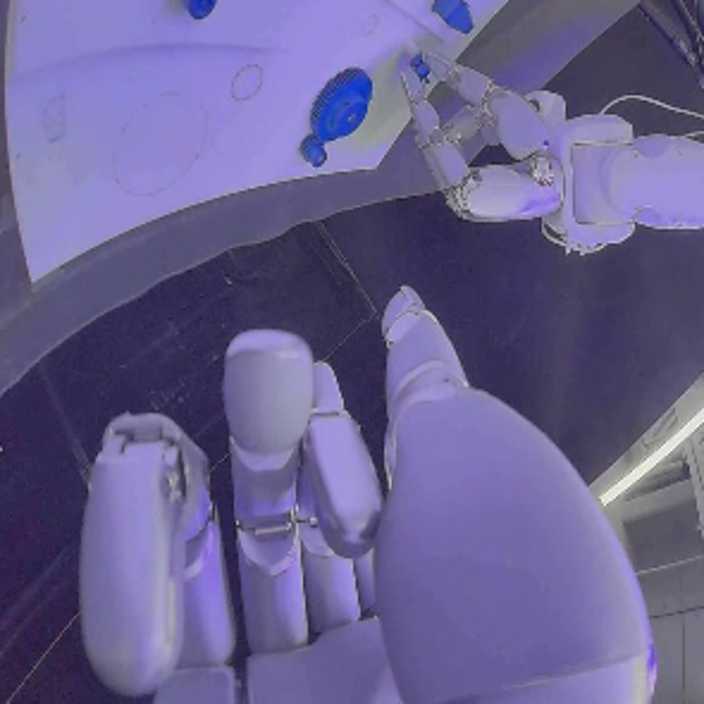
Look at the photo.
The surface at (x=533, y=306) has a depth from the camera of 83.2 centimetres.
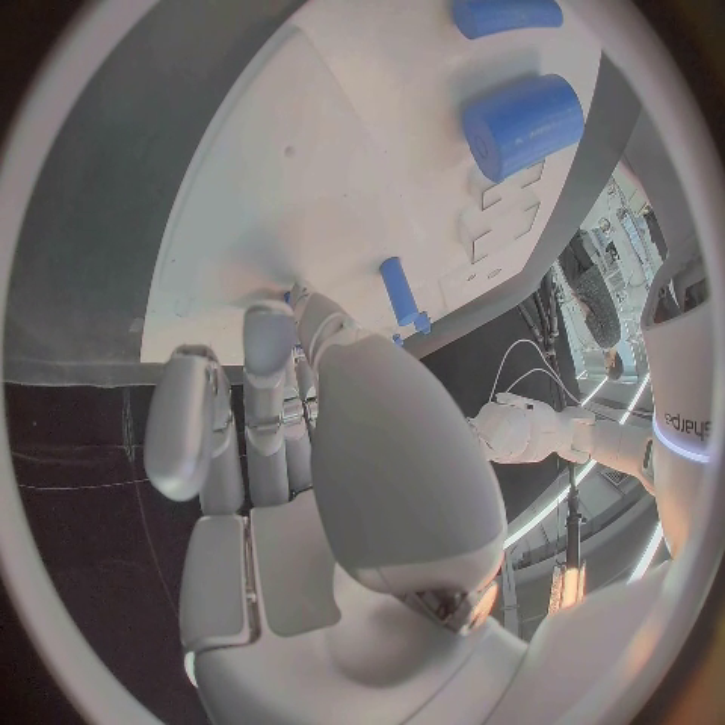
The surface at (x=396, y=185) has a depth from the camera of 9.2 centimetres.
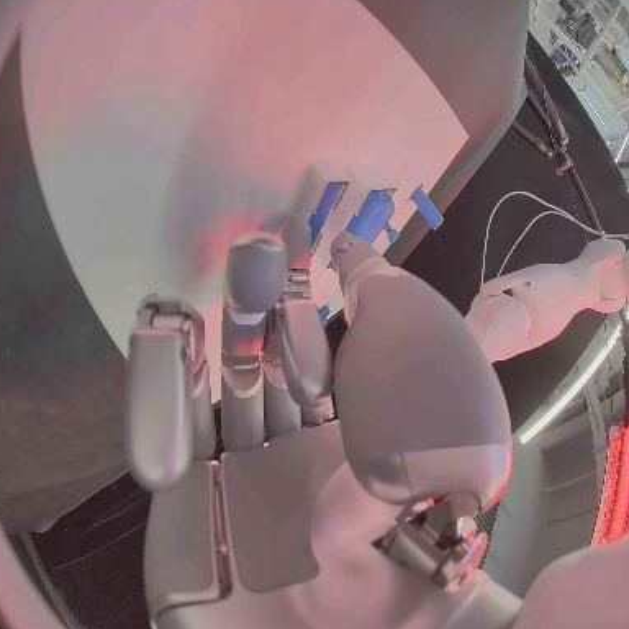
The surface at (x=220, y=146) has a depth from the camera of 6.4 centimetres.
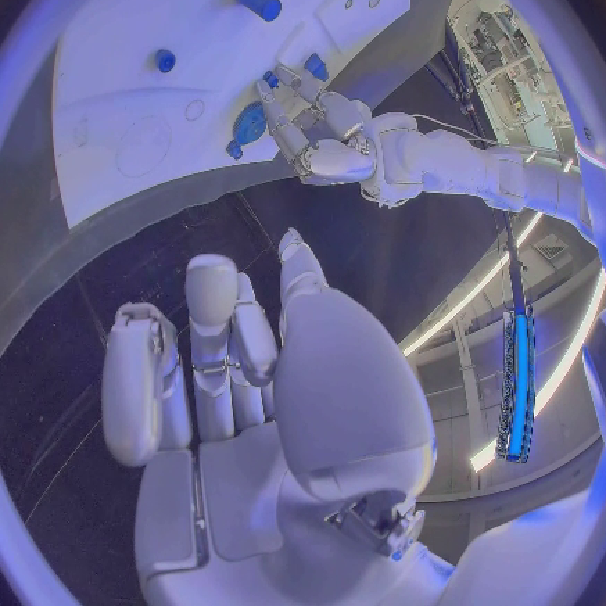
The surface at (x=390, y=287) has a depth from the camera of 101.3 centimetres.
